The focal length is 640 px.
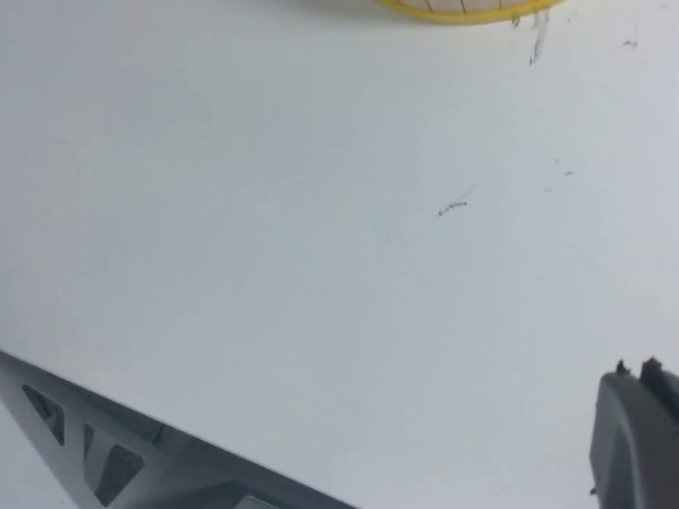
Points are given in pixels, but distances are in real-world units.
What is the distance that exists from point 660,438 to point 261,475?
0.357 m

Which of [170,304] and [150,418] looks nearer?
[170,304]

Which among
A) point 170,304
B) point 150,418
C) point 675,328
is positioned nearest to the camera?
point 675,328

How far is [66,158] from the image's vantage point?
43.7 centimetres

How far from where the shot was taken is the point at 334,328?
37.9cm

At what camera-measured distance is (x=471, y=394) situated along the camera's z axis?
1.161 feet

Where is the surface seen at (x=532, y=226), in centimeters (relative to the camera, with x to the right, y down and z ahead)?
(10.4, -1.5, 34.0)

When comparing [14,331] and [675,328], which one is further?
[14,331]

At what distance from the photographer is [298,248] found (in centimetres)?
38.5

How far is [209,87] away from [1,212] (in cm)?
17.6

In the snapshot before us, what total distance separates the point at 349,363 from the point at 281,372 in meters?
0.044

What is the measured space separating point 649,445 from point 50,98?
44.3cm

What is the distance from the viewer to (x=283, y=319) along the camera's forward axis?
390 mm

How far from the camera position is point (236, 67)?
15.52 inches

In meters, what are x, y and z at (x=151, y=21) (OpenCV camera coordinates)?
(-0.116, -0.145, 0.412)

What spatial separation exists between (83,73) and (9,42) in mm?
64

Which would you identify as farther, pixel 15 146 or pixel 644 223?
pixel 15 146

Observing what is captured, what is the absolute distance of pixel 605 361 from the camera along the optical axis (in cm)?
33.0

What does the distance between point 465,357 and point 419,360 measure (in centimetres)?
2.6

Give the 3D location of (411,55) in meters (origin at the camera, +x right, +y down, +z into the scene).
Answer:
(0.040, -0.111, 0.359)

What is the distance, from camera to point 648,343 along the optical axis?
32.3cm

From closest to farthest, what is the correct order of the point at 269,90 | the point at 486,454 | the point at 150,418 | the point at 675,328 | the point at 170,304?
the point at 675,328
the point at 486,454
the point at 269,90
the point at 170,304
the point at 150,418

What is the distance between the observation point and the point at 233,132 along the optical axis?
0.396 m
